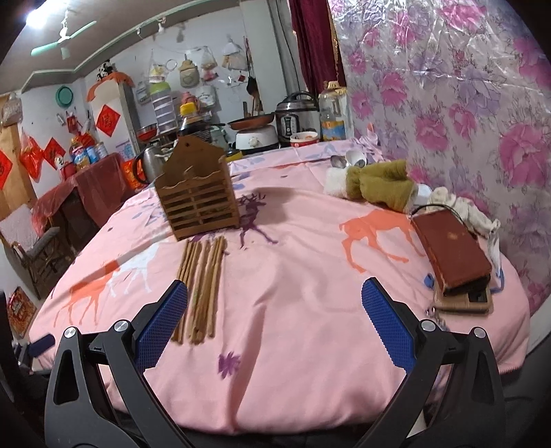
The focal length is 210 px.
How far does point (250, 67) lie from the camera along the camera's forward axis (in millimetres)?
2008

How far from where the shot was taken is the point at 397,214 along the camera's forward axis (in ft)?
1.106

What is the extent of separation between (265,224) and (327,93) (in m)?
0.698

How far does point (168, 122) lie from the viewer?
195.0 cm

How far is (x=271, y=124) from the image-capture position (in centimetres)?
105.2

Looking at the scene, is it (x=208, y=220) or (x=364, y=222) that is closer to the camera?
(x=364, y=222)

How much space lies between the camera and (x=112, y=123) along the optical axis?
5.947 feet

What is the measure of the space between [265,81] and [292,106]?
4.765ft

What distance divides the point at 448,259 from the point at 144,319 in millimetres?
295

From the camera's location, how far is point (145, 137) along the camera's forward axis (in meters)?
1.873

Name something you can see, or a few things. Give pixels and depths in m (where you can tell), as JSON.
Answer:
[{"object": "chopsticks", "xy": [203, 279], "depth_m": 0.308}, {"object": "holder", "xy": [198, 200], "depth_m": 0.385}, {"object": "phone", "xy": [453, 303]}]

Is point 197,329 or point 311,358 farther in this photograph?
point 197,329

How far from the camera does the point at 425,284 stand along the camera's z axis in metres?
0.211

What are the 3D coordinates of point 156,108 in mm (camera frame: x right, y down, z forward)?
(-1320, -1244, 1827)

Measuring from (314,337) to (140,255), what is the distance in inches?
15.45

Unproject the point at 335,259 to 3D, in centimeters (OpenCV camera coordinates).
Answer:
(8.6, 5.5, 29.0)

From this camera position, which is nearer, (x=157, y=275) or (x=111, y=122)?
(x=157, y=275)

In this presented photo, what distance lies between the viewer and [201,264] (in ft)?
1.105
